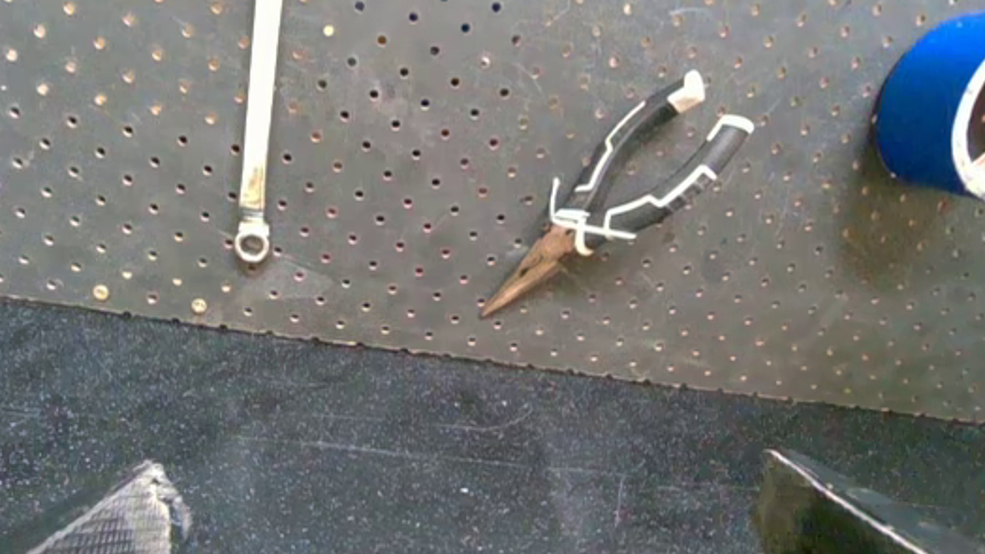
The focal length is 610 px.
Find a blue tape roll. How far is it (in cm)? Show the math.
Pixel: (969, 100)
Edge pixels: (967, 15), (967, 194)
Size in pixels = 194 − 15 = 179 px
Real size ≈ 8.8 cm
Distance = focal length × real size ÷ size in pixels = 610 × 8.8 ÷ 179 = 30.0 cm
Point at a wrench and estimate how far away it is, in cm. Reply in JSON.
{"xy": [260, 100], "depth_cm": 29.2}
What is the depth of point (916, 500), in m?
0.342
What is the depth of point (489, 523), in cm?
27.0
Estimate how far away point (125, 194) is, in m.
0.309
